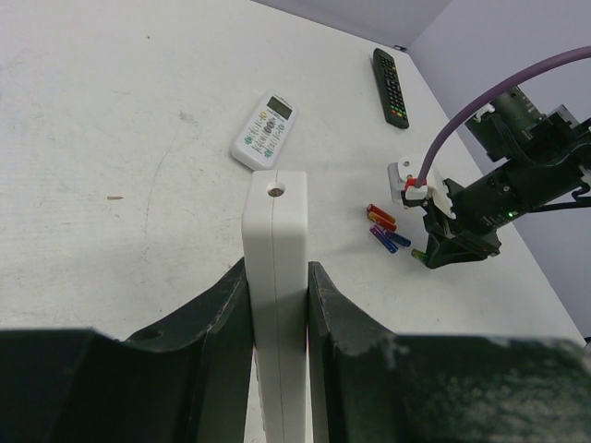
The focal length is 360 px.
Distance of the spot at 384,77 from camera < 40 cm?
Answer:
nope
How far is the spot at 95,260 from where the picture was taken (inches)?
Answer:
10.7 in
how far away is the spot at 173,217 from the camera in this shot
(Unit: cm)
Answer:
32.3 cm
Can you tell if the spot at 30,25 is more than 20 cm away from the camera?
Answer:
yep
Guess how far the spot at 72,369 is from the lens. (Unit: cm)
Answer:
3.2 cm
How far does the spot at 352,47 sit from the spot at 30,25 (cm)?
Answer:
53.4 cm
